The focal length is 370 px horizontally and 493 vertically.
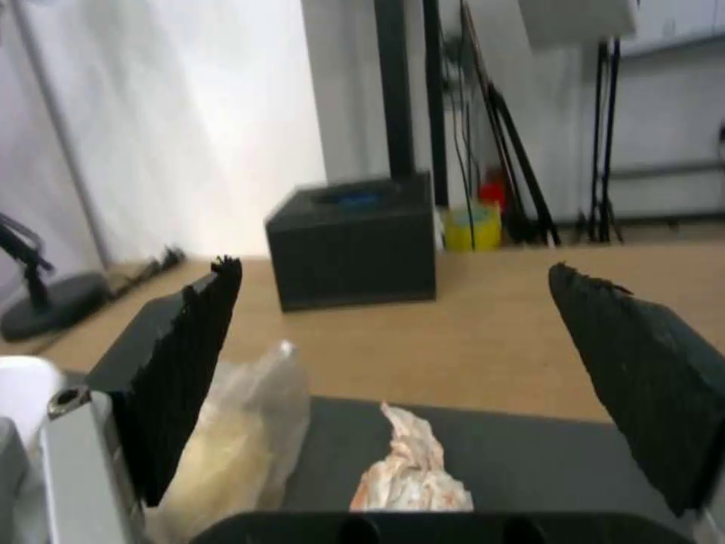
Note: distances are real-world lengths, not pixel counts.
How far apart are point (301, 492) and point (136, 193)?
0.65 metres

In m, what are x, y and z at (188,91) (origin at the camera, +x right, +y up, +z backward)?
(-0.293, 0.226, -0.611)

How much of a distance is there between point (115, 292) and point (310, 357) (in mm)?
447

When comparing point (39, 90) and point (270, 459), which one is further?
point (39, 90)

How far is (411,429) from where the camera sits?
27.0 cm

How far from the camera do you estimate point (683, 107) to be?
7.289 ft

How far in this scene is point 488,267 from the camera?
48.0 cm

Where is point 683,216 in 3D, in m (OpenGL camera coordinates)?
(2.065, 0.273, -2.365)

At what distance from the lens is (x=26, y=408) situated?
0.26 meters

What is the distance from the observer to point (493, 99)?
7.551 ft

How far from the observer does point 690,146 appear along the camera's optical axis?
7.455ft

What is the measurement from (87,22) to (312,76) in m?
0.42

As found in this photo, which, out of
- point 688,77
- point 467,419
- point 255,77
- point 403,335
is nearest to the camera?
point 467,419

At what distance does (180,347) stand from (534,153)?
2.85m

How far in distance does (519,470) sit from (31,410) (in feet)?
1.12

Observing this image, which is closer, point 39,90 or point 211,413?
point 211,413

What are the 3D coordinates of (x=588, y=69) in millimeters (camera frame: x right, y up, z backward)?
(1405, 955, -2285)

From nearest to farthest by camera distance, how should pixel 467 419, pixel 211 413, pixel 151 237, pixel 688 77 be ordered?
pixel 211 413
pixel 467 419
pixel 151 237
pixel 688 77

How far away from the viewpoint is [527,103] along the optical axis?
2487mm

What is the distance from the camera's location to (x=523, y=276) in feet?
1.47

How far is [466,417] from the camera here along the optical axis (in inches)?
11.43

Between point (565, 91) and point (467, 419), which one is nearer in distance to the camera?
point (467, 419)

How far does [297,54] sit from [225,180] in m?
0.21
